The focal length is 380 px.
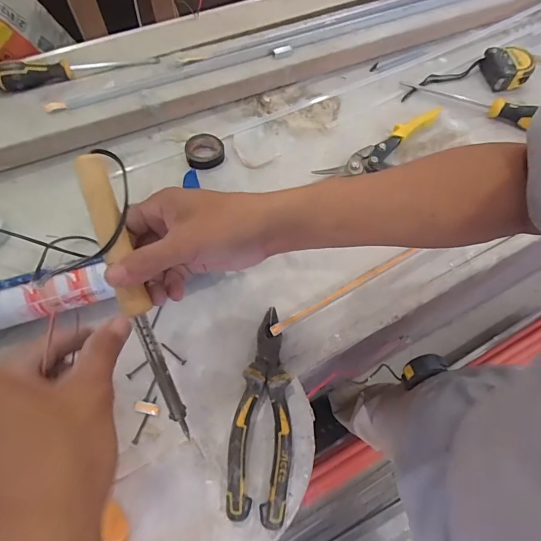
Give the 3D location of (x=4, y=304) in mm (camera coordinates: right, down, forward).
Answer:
(-271, 35, 388)

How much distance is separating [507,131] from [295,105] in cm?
32.2

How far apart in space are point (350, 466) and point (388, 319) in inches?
27.99

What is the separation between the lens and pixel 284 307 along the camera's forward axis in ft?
1.474

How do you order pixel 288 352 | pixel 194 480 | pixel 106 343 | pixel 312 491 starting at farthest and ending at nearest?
pixel 312 491
pixel 288 352
pixel 194 480
pixel 106 343

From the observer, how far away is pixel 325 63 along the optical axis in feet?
1.968

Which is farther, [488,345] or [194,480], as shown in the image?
[488,345]

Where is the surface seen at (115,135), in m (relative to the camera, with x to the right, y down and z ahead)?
(-0.214, -0.187, 0.525)

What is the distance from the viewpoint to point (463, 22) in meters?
0.640

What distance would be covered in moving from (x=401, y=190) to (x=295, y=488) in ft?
0.955

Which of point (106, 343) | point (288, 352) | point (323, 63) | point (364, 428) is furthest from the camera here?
point (364, 428)

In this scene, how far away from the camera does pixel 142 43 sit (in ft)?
1.962

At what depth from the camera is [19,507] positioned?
0.144 m

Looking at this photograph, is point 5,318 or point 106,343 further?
point 5,318

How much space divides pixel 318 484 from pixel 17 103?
989 mm

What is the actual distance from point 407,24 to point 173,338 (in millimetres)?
619

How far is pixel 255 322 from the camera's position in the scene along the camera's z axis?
17.23 inches

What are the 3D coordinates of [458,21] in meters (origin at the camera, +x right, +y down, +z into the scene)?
(0.319, -0.423, 0.641)

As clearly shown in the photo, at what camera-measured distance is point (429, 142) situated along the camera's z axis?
22.14 inches

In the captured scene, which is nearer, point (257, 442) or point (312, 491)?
point (257, 442)

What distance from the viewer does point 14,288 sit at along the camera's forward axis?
39.0 cm

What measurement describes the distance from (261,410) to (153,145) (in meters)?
0.389

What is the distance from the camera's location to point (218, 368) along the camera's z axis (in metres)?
0.410
